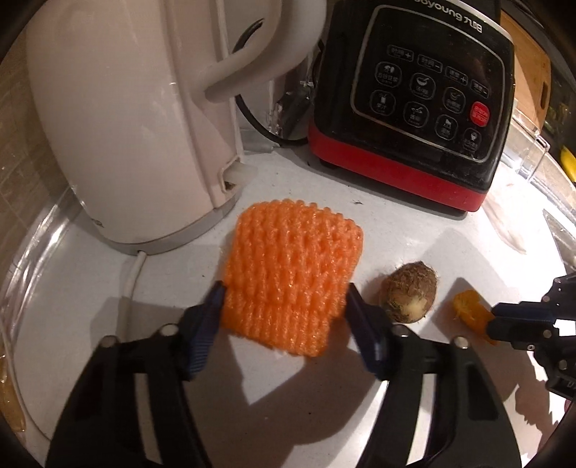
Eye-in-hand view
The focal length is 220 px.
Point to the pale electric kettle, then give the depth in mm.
(126, 118), 56 mm

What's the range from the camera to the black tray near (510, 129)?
I can't spot any black tray.

